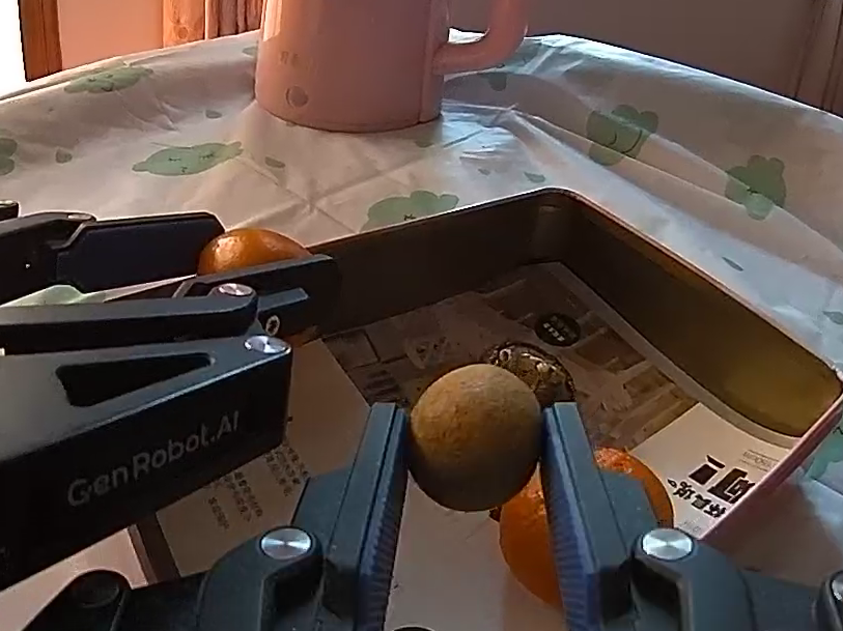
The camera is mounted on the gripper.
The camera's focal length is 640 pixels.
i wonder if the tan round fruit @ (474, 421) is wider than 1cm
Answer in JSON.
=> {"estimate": true}
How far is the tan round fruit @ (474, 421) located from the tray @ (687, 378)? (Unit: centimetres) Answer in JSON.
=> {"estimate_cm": 15.3}
